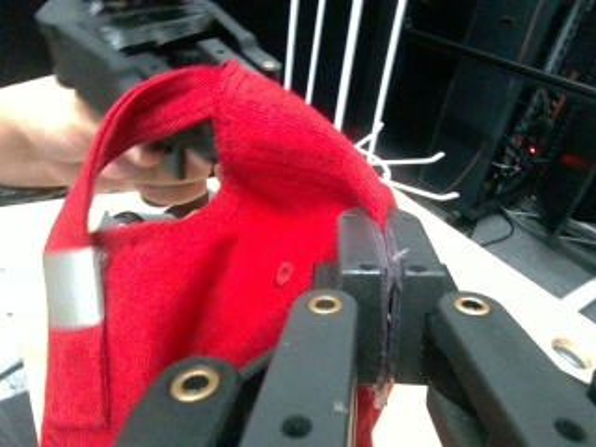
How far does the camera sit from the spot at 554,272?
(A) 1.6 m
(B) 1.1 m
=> A
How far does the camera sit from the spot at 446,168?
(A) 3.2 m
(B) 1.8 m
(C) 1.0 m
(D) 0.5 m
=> B
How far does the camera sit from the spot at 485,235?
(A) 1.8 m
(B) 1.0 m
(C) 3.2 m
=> A
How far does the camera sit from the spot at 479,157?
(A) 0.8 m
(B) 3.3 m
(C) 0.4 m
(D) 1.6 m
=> D
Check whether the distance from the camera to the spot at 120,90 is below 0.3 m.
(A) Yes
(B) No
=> A
